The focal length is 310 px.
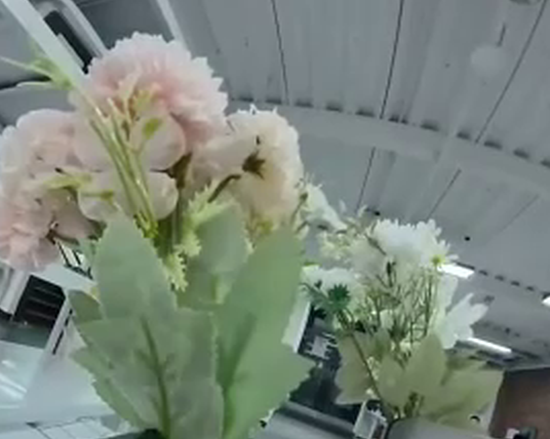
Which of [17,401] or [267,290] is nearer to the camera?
[267,290]

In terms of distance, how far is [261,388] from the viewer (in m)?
0.090

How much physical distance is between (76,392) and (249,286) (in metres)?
1.224

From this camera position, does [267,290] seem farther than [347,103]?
No

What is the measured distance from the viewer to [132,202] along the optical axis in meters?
0.102

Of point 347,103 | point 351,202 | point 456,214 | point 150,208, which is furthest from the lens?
point 351,202

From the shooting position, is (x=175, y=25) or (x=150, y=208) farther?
(x=175, y=25)

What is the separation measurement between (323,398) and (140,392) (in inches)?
225.43

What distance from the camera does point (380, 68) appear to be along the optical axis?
2038 millimetres

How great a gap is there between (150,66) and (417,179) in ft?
10.006

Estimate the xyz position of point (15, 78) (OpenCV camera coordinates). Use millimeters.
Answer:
(-659, -421, 632)

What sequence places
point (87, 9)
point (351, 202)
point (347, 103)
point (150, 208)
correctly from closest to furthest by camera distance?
point (150, 208) → point (87, 9) → point (347, 103) → point (351, 202)

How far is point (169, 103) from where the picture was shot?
10.9 centimetres

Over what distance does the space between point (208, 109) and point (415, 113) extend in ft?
8.215

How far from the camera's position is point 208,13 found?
192.8 centimetres

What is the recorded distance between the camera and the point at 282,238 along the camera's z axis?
0.100 metres

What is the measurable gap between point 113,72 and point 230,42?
2364 mm

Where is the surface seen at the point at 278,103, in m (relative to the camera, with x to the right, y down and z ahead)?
(0.047, -0.951, 2.579)

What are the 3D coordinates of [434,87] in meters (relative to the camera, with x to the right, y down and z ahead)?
(1.064, -0.880, 2.026)

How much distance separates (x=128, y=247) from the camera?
0.281 feet

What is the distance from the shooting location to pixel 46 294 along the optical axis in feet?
10.120

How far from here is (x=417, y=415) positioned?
0.192 m

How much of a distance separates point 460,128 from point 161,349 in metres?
2.646
